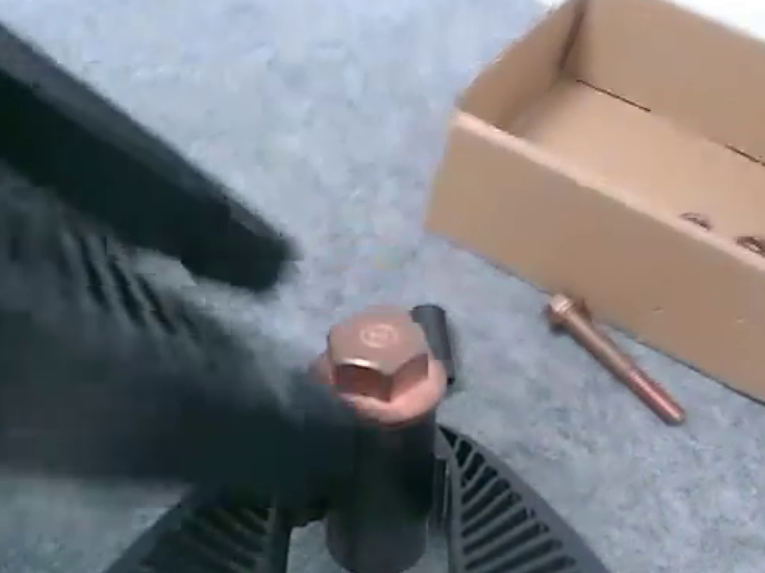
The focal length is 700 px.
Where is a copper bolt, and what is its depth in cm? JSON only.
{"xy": [566, 314], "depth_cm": 31.0}
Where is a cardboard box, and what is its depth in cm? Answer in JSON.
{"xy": [631, 116], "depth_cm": 43.4}
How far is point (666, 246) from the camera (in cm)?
28.2
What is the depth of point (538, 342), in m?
0.31
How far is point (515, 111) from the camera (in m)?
0.40
